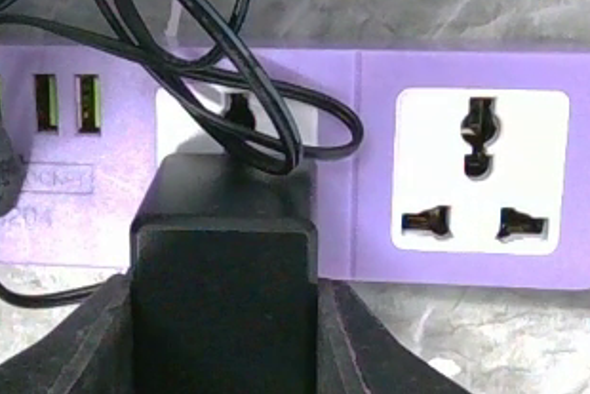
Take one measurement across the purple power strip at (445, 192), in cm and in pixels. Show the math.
Actual size: about 4.8 cm
Edges: (442, 284), (451, 52)
Size in pixels = sqrt((451 - 442)^2 + (284 - 52)^2) = 232 px
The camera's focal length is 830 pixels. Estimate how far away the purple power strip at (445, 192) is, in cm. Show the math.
Distance = focal length * actual size / size in pixels = 830 * 4.8 / 232 = 17.2 cm
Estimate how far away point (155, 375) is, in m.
0.134
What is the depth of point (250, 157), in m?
0.156
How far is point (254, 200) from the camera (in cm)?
13.8
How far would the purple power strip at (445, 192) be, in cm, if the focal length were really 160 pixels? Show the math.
Distance = focal length * actual size / size in pixels = 160 * 4.8 / 232 = 3.3 cm
